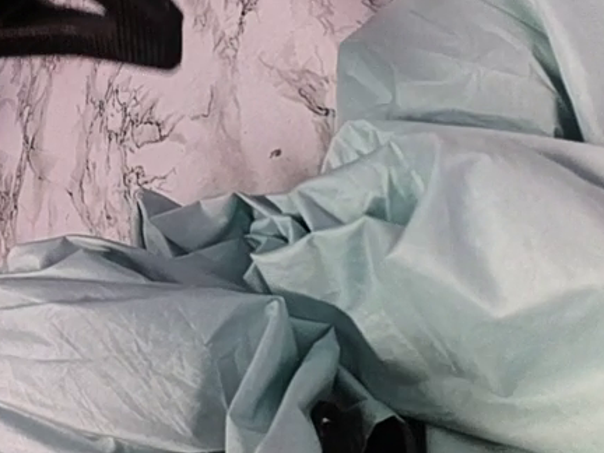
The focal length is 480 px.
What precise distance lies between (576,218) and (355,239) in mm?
47

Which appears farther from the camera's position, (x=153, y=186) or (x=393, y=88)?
(x=153, y=186)

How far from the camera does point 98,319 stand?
98 millimetres

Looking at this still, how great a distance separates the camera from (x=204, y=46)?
0.794 feet

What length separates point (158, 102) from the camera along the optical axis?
0.247m

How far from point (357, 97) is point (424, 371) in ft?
0.269

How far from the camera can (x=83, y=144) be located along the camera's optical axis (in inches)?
10.94

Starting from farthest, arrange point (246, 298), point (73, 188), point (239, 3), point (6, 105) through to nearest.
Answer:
1. point (6, 105)
2. point (73, 188)
3. point (239, 3)
4. point (246, 298)

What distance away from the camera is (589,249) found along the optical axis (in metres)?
0.080

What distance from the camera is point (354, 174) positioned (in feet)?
0.364

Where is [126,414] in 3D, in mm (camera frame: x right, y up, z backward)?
(-37, -41, -93)

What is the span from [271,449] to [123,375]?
37 millimetres

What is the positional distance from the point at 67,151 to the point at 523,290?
0.289 metres

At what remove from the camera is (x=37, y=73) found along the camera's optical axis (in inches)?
14.85

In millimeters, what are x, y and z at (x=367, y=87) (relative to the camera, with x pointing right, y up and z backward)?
(19, 41, -139)

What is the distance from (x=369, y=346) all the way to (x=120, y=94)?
0.766 feet

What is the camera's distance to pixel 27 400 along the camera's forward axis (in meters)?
0.098

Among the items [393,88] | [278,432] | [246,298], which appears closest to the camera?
[278,432]

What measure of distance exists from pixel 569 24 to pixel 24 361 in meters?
0.163

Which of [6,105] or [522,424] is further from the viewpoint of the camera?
[6,105]

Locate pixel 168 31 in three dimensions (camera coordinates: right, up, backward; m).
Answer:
(-0.026, 0.038, -0.087)

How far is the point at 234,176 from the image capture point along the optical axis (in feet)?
0.650

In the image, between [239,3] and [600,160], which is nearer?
[600,160]
